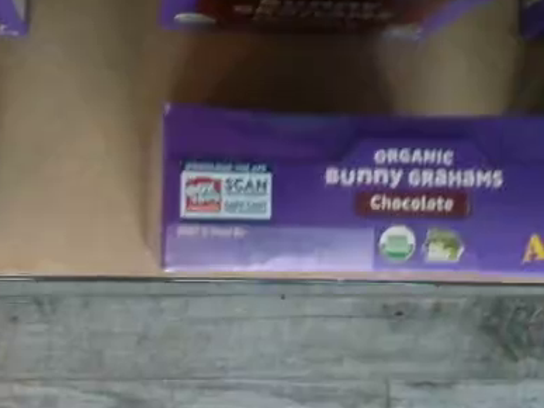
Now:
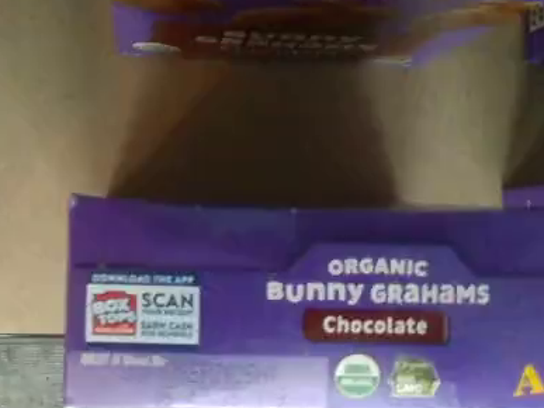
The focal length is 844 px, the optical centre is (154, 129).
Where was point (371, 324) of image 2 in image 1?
[409, 202]
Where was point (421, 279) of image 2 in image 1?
[448, 166]
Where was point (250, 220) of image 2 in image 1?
[311, 121]
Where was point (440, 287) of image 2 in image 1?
[463, 173]
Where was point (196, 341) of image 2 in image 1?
[268, 216]
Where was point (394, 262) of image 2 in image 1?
[427, 152]
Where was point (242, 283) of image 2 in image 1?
[305, 170]
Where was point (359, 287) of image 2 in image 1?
[399, 173]
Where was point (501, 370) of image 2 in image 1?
[512, 239]
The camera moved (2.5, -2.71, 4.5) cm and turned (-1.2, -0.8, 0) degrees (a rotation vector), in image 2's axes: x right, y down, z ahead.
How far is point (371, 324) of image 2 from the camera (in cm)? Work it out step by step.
Match in image 1: (409, 202)
Lens distortion: small
Without the rotation = (409, 202) rotated by (1.2, 0.8, 0) degrees = (421, 184)
Shift in y = 184 − 324 = -140 px
Pixels from centre = 184 − 129 = 55 px
Depth = (focal length × move down − pixels from centre × move ahead) / shift = (844 × (-2.71) − 55 × 4.5) / (-140) = (-2287.24 − 247.5) / (-140) = -2534.74 / (-140) = 18.1 cm
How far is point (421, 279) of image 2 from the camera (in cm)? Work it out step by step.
Match in image 1: (448, 166)
Lens distortion: small
Without the rotation = (448, 166) rotated by (1.2, 0.8, 0) degrees = (461, 148)
Shift in y = 148 − 279 = -131 px
Pixels from centre = 148 − 129 = 19 px
Depth = (focal length × move down − pixels from centre × move ahead) / shift = (844 × (-2.71) − 19 × 4.5) / (-131) = (-2287.24 − 85.5) / (-131) = -2372.74 / (-131) = 18.1 cm
